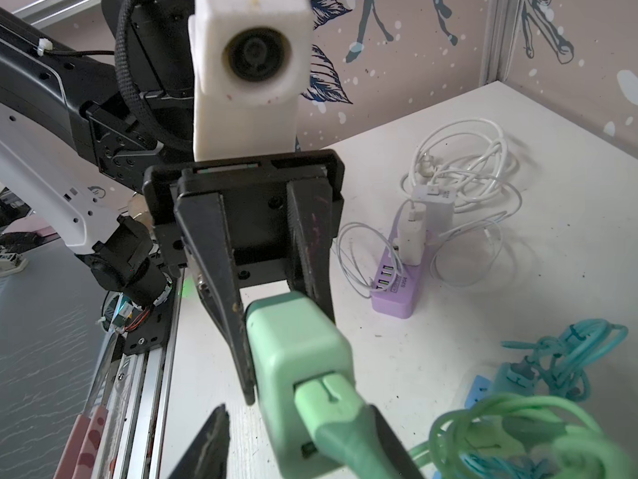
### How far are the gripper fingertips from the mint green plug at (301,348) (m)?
My estimate: 0.029 metres.

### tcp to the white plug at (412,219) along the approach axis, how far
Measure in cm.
Roughly 26.8 centimetres ahead of the tips.

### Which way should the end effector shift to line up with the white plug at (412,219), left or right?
Should be right.

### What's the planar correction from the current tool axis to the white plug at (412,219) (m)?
Go 0.135 metres to the right and 0.043 metres down.

